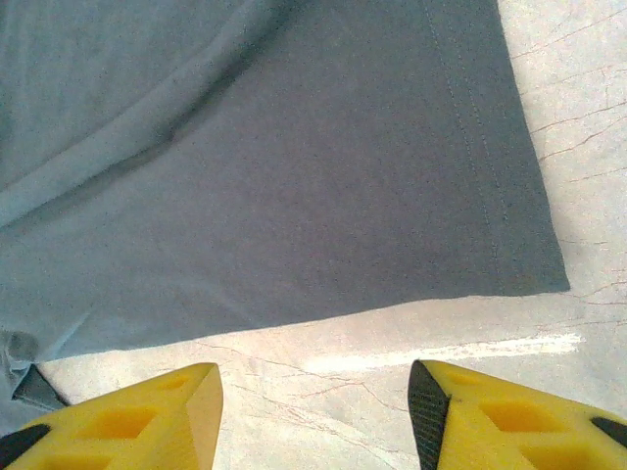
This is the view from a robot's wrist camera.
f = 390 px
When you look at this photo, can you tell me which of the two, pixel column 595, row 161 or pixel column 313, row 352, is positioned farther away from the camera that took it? pixel column 313, row 352
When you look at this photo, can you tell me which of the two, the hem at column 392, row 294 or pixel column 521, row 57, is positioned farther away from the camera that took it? hem at column 392, row 294
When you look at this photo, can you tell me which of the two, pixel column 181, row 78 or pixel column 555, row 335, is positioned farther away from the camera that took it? pixel column 181, row 78
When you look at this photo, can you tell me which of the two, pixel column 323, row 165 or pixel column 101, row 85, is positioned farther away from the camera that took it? pixel column 101, row 85
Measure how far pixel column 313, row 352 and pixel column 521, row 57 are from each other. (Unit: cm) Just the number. 15.6
